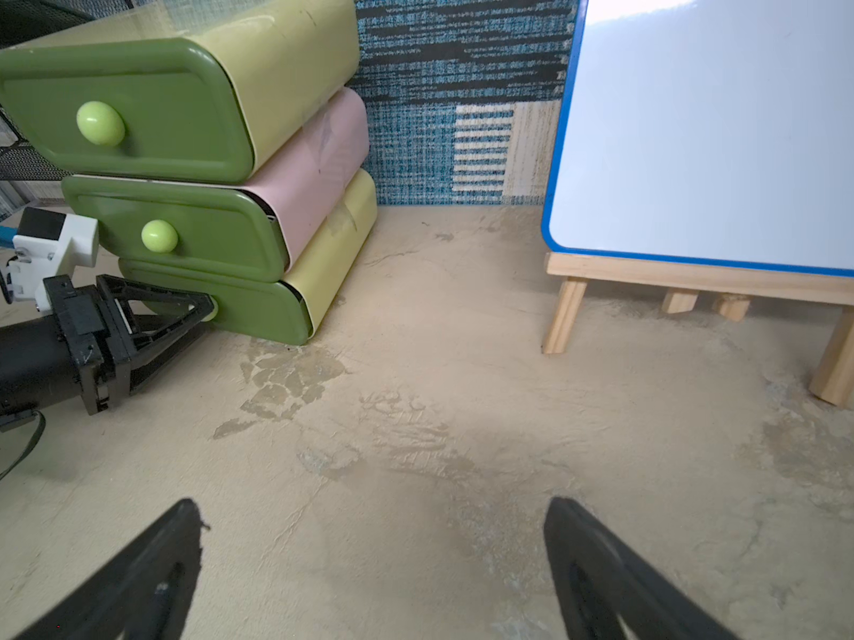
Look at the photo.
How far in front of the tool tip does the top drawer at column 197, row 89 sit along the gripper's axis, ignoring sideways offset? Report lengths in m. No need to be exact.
0.17
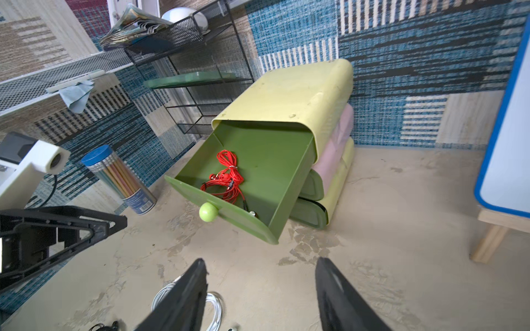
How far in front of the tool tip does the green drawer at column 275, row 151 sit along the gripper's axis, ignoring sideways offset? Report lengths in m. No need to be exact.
0.24
